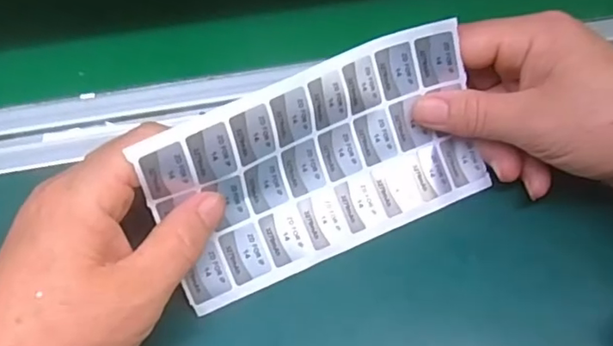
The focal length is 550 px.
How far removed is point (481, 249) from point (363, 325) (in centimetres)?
7.1

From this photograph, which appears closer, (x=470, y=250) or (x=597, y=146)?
(x=597, y=146)

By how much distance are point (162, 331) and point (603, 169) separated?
0.678ft

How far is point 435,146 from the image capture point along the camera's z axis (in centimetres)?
28.0

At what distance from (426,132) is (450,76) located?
0.030 m

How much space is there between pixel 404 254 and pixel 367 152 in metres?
0.052

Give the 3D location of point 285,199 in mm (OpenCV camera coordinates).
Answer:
(-10, 12, 261)

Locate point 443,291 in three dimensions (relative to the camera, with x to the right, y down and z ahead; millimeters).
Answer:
(65, 56, 262)

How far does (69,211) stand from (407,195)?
0.503 feet

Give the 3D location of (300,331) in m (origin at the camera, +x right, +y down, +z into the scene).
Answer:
(-0.003, 0.072, 0.251)

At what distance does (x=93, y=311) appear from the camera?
19.3 cm

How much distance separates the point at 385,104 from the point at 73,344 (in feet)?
0.558

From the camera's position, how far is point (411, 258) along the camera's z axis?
26.7 cm

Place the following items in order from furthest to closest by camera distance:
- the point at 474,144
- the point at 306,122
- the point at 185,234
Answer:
1. the point at 474,144
2. the point at 306,122
3. the point at 185,234

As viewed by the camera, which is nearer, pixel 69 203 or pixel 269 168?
pixel 69 203

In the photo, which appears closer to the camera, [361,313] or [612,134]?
[612,134]

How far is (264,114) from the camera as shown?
239 millimetres

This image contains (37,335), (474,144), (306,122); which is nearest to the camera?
(37,335)

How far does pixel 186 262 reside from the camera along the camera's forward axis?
0.220 metres

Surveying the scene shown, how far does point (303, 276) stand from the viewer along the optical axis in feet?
0.858

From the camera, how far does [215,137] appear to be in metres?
0.231

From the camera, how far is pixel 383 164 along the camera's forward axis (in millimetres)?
274

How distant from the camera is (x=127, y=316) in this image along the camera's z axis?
0.658 ft
